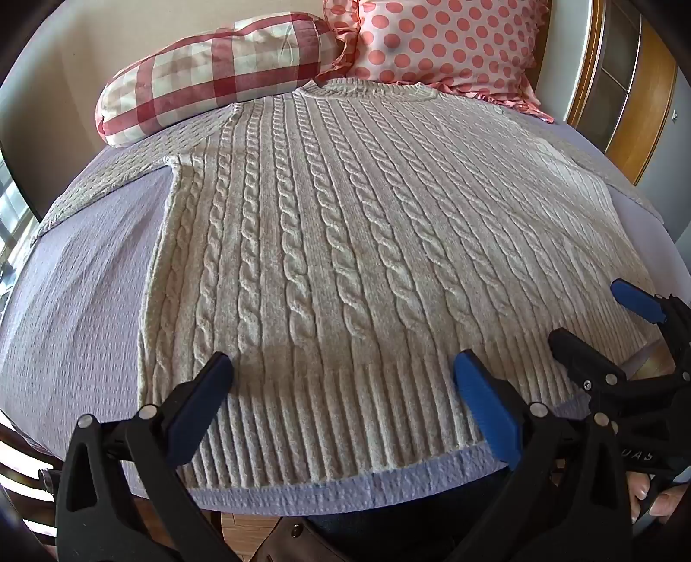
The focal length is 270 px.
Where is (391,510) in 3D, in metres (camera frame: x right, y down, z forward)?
(0.019, 0.091, 0.076)

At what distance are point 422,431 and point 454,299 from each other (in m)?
0.065

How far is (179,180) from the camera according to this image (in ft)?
0.598

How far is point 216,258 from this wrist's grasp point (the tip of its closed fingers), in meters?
0.087

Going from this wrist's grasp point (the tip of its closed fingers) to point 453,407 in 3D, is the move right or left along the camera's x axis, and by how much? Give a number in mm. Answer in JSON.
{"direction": "right", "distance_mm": 45}

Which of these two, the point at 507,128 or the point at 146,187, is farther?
the point at 507,128

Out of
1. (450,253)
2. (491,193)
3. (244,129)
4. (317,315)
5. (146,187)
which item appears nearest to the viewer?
(317,315)

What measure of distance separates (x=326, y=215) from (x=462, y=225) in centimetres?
8.6

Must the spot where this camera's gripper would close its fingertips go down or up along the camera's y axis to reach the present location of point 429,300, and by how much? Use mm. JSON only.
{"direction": "up", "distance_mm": 27}

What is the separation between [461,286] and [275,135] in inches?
8.65

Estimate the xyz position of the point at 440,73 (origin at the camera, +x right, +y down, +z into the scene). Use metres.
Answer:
(0.172, -0.371, 0.337)

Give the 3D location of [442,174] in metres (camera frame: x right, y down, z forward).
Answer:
(0.077, -0.085, 0.186)

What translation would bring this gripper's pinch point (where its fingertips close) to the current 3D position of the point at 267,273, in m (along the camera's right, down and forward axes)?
(-0.038, -0.040, 0.001)

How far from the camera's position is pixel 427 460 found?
0.086m

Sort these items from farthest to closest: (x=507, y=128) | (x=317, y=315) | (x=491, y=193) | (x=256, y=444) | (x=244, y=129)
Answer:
(x=507, y=128)
(x=244, y=129)
(x=491, y=193)
(x=317, y=315)
(x=256, y=444)

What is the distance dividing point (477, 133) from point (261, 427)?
1.113 feet

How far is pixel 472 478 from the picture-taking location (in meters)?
0.080

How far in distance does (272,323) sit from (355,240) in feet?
0.206

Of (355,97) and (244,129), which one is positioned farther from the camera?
(355,97)

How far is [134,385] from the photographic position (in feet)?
0.331

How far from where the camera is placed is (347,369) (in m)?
0.105

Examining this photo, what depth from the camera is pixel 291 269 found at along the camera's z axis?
13.3 centimetres

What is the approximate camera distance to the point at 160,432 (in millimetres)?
55

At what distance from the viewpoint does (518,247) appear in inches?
5.64

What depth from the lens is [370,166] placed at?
0.619 feet

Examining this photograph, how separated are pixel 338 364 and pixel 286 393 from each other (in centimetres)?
2.5

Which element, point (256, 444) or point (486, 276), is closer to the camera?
point (256, 444)
